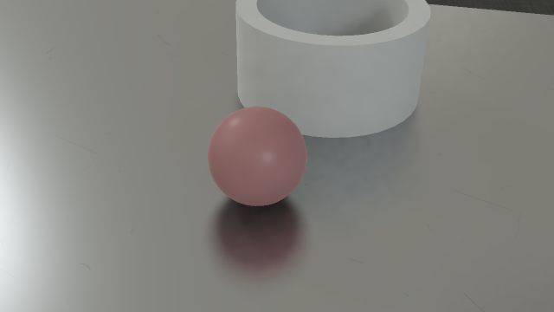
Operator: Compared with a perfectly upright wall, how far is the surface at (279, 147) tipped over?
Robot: About 40 deg
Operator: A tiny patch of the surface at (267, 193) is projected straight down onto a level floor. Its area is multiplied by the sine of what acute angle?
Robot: About 14 deg
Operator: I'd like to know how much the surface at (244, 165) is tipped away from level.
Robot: About 65 deg
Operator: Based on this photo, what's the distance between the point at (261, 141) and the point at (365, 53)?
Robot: About 3.0 in
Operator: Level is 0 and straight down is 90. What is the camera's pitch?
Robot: About 34 deg
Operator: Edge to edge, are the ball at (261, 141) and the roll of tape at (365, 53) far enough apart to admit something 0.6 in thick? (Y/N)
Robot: Y
